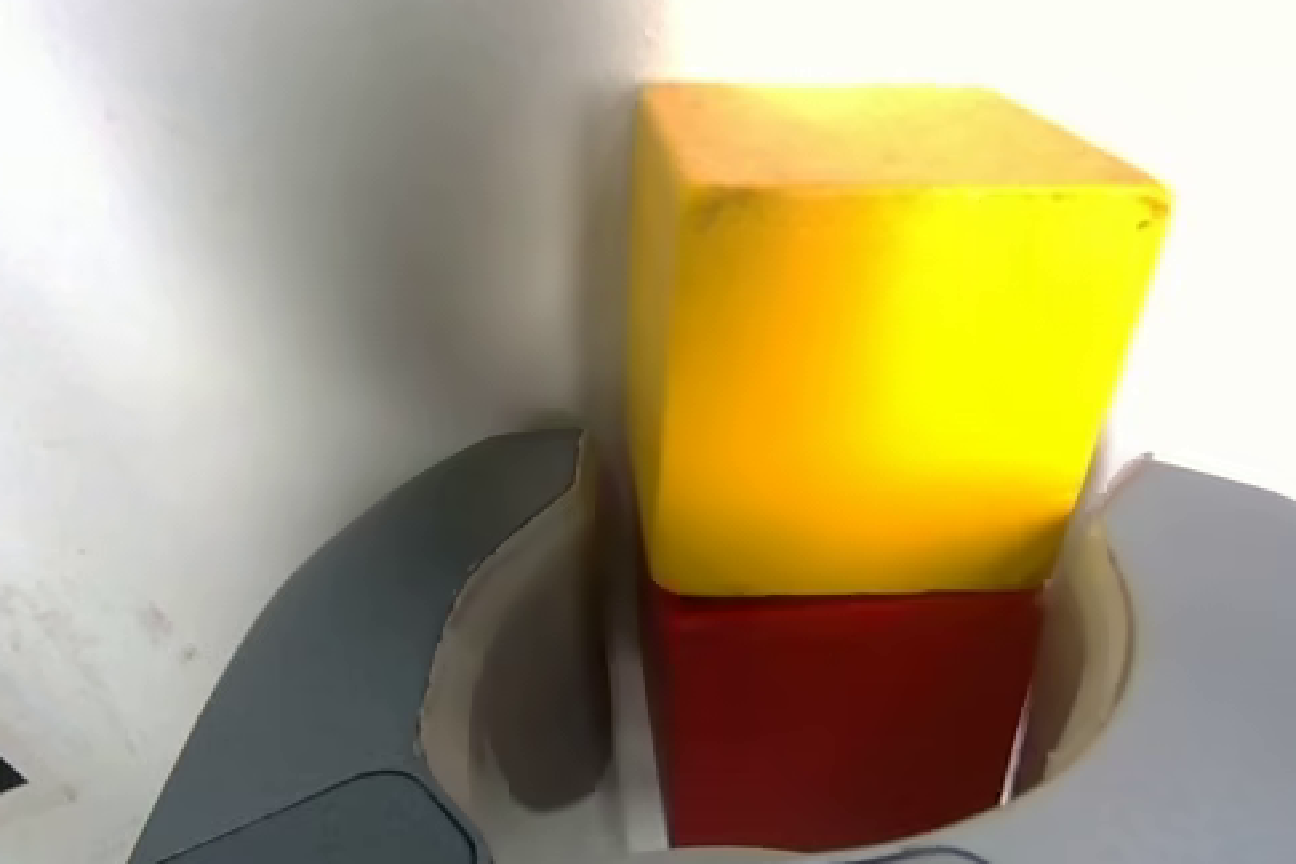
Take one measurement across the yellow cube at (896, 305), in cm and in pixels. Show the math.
Actual span ≈ 5.2 cm
Opposite edges: (893, 590), (899, 88)
Span in the image = √((899 - 893)² + (590 - 88)²) = 502 px
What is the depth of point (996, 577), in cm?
9.9
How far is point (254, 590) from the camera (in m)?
0.15
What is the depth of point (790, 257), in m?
0.08
